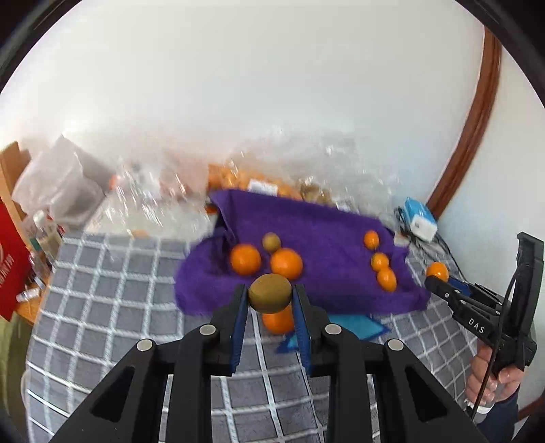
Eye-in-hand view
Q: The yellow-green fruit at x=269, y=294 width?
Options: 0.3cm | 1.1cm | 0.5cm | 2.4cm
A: 2.4cm
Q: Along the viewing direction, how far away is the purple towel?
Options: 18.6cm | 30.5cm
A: 30.5cm
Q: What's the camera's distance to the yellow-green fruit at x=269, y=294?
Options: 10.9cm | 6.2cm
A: 10.9cm
